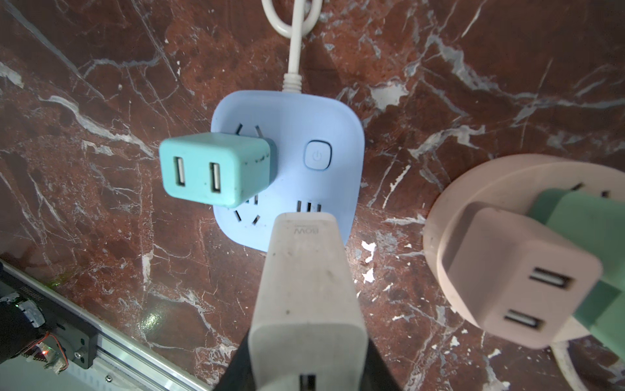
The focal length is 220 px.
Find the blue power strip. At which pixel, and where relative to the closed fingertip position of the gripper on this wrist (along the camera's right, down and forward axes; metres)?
[304,121], offset (0.001, -0.091, 0.032)

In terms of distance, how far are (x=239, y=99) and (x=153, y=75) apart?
9.7 cm

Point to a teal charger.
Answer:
(213,169)

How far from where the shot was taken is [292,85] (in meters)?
0.13

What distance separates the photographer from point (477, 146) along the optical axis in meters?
0.14

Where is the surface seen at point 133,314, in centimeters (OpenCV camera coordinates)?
(-20.1, 13.0, 25.9)

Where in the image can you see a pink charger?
[507, 264]

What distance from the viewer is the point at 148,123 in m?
0.18

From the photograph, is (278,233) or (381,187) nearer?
(278,233)

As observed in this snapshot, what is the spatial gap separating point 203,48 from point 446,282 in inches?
8.57

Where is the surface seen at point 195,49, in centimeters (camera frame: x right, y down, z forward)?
(-7.9, -10.0, 15.9)

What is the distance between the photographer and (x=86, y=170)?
0.22 metres

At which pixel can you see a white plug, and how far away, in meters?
[304, 270], 0.075 meters

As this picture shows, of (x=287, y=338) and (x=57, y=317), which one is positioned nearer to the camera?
(x=287, y=338)

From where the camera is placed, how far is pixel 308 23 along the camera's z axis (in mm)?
135

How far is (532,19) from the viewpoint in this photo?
0.12 m

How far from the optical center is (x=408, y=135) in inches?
5.62

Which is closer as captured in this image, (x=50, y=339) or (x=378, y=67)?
(x=378, y=67)

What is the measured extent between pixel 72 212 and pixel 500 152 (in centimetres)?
38.6

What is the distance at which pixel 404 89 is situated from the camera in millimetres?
136

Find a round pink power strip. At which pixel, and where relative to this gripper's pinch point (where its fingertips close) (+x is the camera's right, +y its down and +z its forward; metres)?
(449, 193), offset (0.091, -0.053, 0.042)

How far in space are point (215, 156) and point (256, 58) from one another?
9.5 cm
